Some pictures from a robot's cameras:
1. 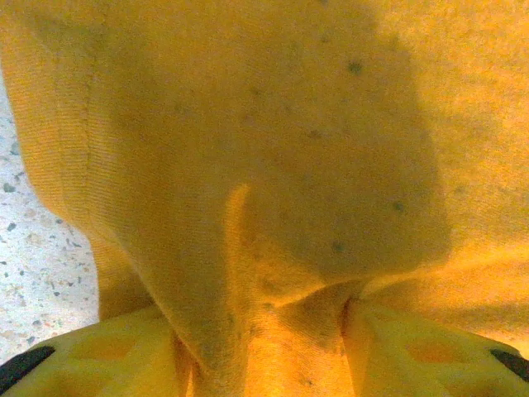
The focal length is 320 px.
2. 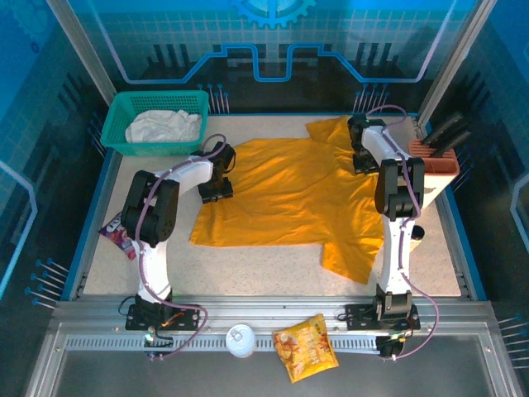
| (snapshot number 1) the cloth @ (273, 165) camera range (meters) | 0.079 |
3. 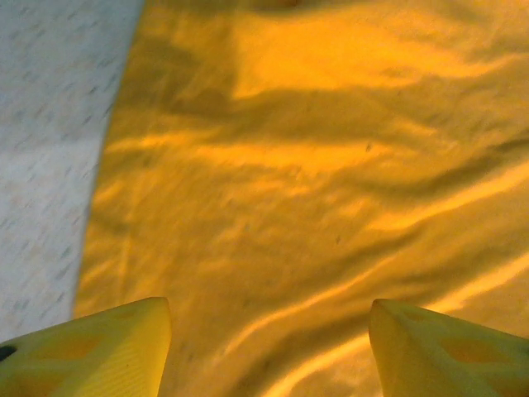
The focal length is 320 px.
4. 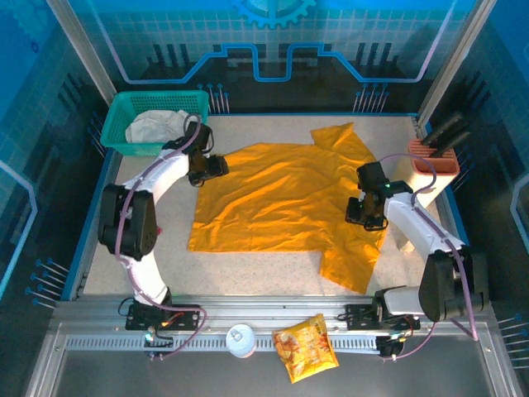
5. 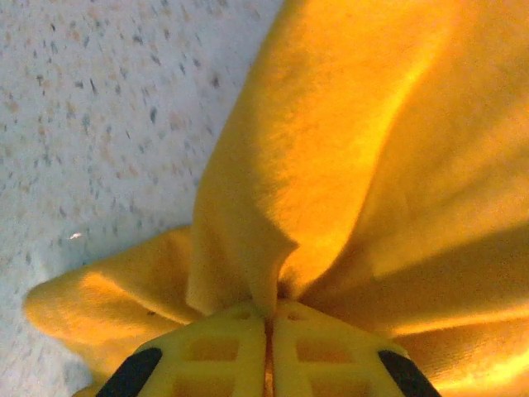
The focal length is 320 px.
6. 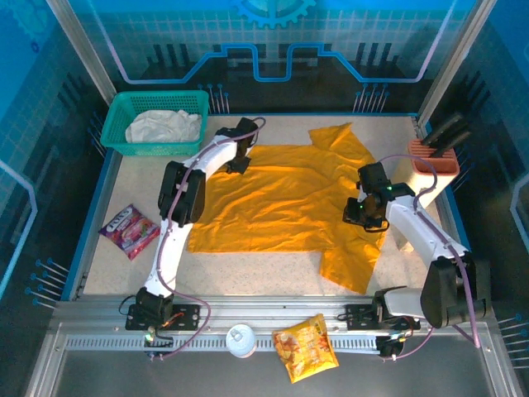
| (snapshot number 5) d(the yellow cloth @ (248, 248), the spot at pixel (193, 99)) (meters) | 0.045 |
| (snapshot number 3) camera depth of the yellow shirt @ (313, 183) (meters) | 0.177 |
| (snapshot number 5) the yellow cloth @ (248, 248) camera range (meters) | 0.087 |
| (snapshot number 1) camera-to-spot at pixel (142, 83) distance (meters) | 0.074 |
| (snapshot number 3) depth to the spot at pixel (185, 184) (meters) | 0.162 |
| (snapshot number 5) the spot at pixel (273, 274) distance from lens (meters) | 0.086 |
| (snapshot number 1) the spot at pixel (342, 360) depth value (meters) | 0.093 |
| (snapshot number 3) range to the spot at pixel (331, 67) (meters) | 0.172 |
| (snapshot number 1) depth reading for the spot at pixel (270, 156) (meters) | 0.079 |
